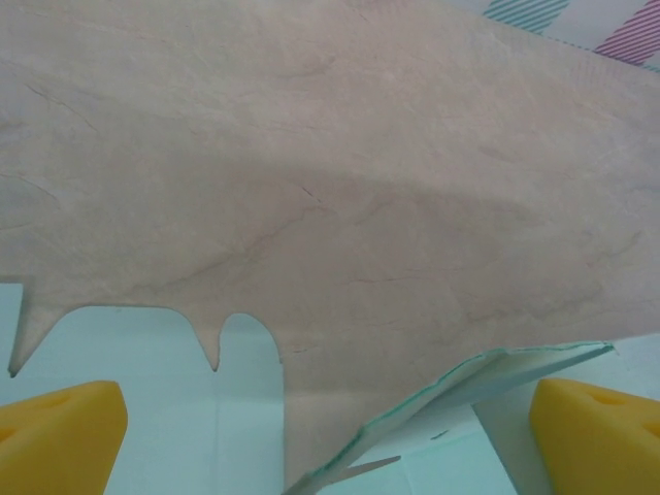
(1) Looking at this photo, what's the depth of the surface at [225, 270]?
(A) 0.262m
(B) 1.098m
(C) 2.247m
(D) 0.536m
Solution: (A) 0.262m
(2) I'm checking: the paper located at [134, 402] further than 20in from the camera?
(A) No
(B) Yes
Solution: (A) No
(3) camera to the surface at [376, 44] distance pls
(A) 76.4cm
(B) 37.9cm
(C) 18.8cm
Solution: (B) 37.9cm
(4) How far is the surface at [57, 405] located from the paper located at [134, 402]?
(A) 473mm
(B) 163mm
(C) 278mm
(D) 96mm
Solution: (B) 163mm
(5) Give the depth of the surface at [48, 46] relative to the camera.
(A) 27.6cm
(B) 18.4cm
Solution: (A) 27.6cm
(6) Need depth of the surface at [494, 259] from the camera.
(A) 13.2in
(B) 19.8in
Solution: (A) 13.2in
